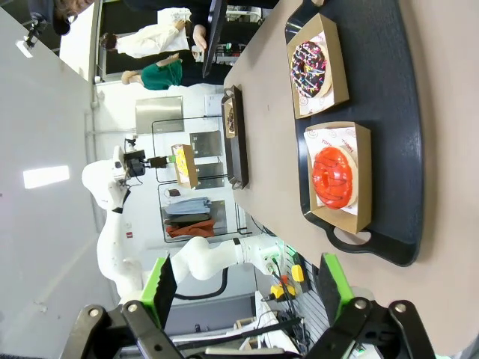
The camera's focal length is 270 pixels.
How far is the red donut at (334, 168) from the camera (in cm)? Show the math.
Real span ≈ 8.6 cm
Edges: (334, 147), (334, 209)
Span in pixels = 209 - 147 = 62 px
Distance = focal length × real span / span in pixels = 270 × 8.6 / 62 = 37.5 cm
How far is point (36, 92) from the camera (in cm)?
219.1
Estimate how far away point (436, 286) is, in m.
0.230
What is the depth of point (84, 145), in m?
3.692
